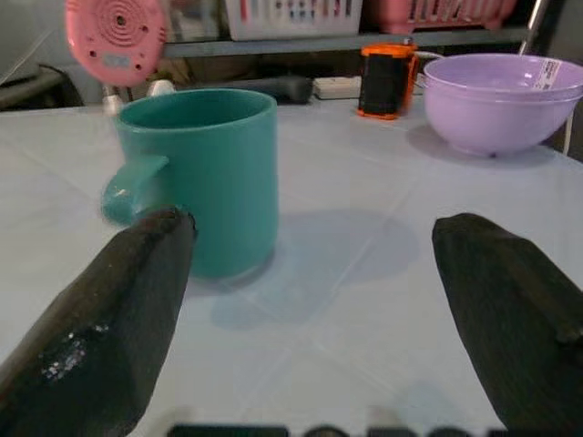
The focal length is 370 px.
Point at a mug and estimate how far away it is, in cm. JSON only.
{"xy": [210, 177], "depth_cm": 17.1}
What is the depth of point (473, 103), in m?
0.338
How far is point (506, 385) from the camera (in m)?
0.070
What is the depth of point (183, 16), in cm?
60.0
